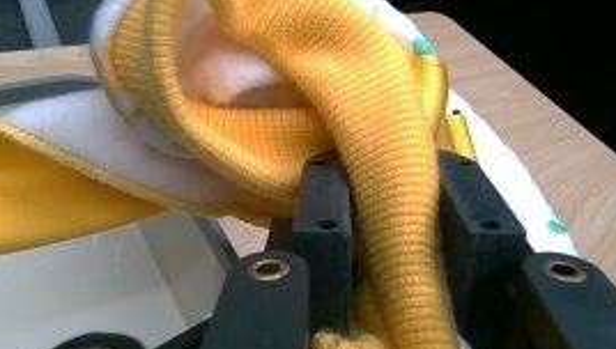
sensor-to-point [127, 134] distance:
11.4 cm
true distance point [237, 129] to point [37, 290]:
22.8 cm
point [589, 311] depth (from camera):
5.9 cm
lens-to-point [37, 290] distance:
27.6 cm
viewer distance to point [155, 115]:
10.0 cm
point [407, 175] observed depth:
8.7 cm
